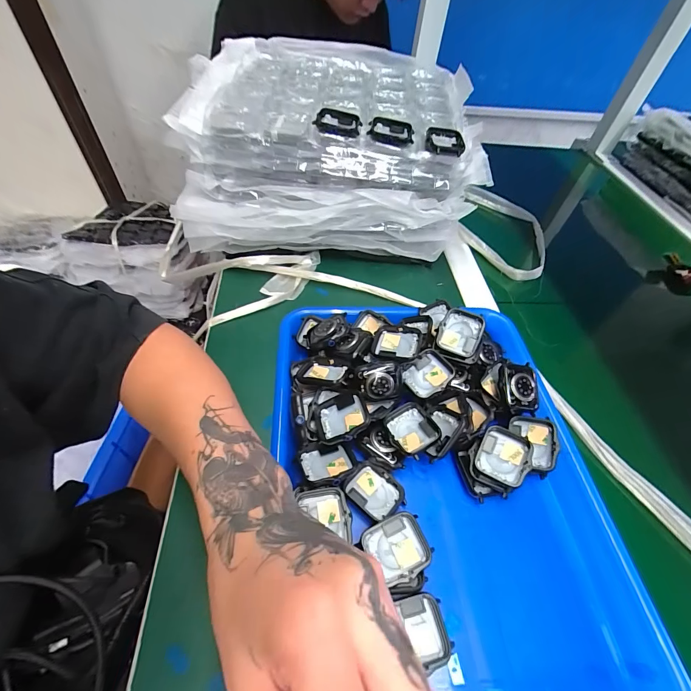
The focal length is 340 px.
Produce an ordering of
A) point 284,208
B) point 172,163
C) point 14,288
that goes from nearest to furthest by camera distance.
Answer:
1. point 14,288
2. point 284,208
3. point 172,163

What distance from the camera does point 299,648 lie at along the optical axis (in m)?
0.115

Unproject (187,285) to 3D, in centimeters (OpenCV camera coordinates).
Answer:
(-43.9, -16.8, 95.6)

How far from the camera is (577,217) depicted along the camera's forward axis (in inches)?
43.09

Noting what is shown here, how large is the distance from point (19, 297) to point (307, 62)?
0.501 metres

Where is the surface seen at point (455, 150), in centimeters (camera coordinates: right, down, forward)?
(11.2, -19.8, 35.1)

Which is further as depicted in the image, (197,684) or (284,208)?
(284,208)

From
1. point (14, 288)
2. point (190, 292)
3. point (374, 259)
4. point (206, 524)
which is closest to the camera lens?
point (206, 524)

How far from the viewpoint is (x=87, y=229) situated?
0.884 meters

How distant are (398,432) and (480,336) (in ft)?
0.394

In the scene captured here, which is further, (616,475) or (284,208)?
(284,208)

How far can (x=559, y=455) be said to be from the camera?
28.1 centimetres

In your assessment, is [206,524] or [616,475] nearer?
[206,524]

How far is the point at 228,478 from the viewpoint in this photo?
19.4 centimetres

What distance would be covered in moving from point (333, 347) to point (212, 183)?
0.245 m

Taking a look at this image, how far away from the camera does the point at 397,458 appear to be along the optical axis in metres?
0.283

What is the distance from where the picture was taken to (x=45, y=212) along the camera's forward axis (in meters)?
1.099

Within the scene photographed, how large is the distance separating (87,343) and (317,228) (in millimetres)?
266

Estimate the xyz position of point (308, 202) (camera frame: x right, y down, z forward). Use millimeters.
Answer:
(-43, -167, 402)

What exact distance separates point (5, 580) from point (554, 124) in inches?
66.35

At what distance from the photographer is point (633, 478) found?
304 millimetres

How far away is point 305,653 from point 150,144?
162.0cm

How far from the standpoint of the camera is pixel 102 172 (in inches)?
42.16
